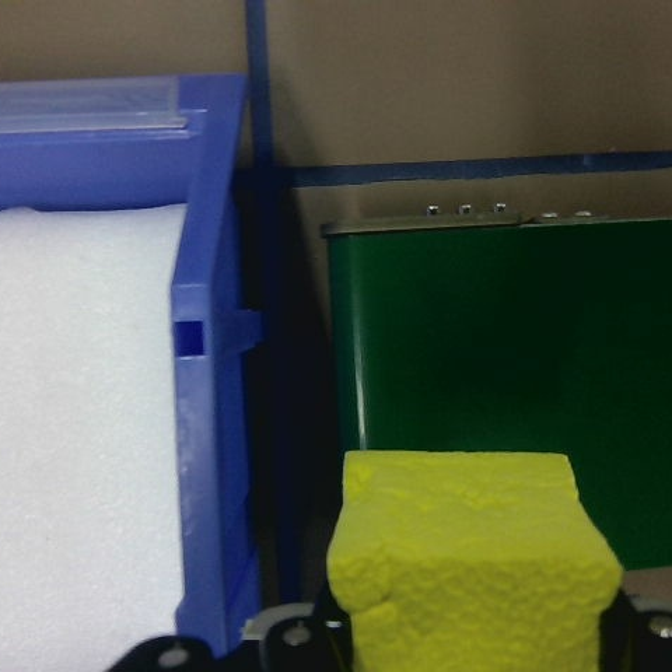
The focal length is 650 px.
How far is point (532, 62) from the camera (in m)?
0.32
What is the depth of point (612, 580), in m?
0.13
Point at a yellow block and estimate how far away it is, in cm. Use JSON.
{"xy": [468, 552], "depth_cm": 12.9}
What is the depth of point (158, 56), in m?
0.30
